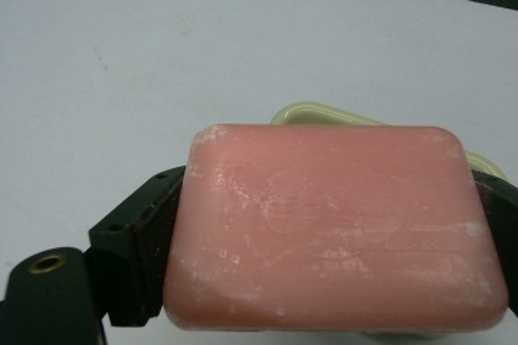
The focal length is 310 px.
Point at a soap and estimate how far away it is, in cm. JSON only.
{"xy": [333, 240], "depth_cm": 6.8}
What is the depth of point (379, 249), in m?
0.07
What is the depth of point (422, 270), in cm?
6.5
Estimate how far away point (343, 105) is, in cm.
21.4
